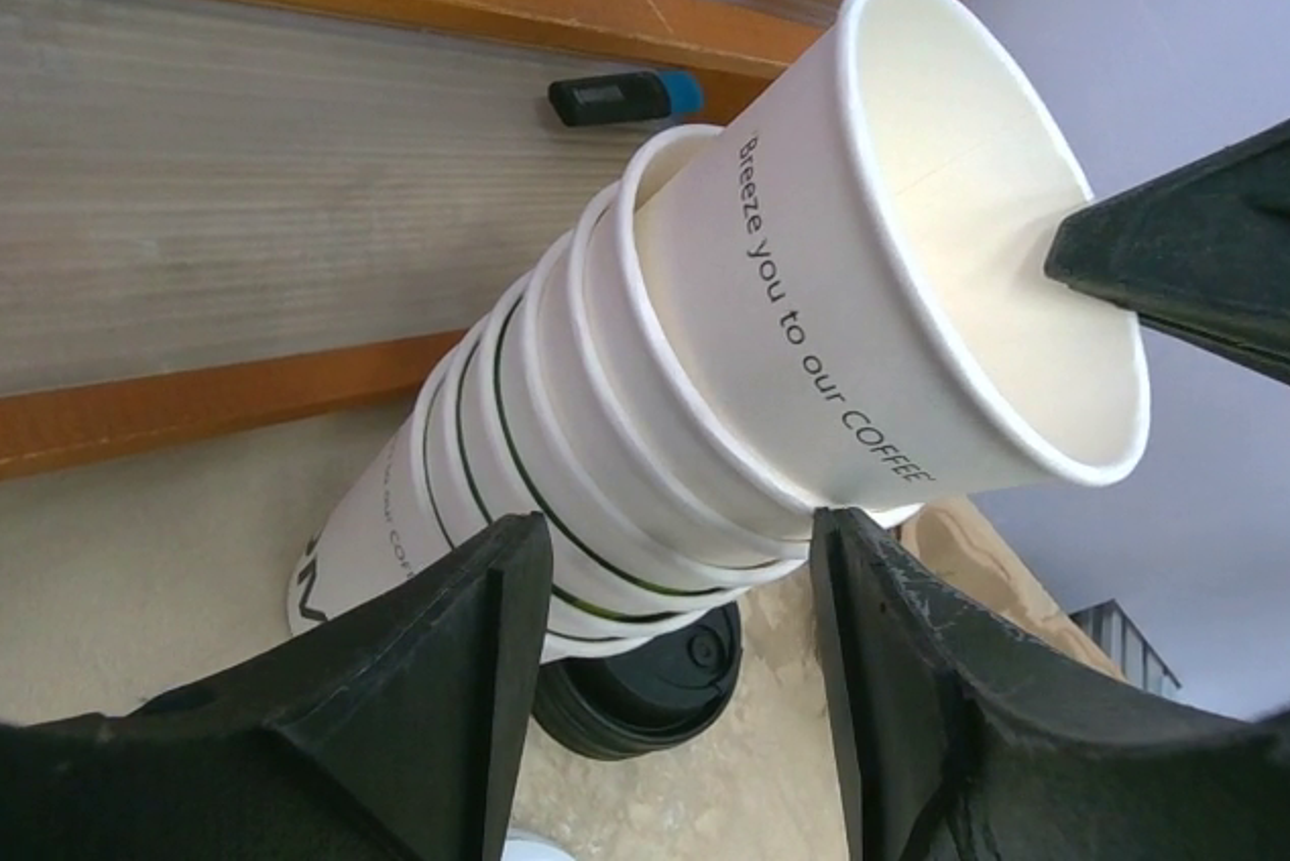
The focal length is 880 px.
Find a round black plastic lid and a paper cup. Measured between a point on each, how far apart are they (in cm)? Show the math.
Round black plastic lid: at (623, 707), depth ≈ 29.6 cm
Paper cup: at (916, 373), depth ≈ 11.4 cm
Offset in the image plane ≈ 12.7 cm
Depth offset = 29.6 − 11.4 = 18.2 cm
Distance = √(offset in the image plane² + depth offset²) = √(12.7² + 18.2²) = 22.2 cm
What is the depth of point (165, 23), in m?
0.315
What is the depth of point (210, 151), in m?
0.309
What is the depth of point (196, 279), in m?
0.287
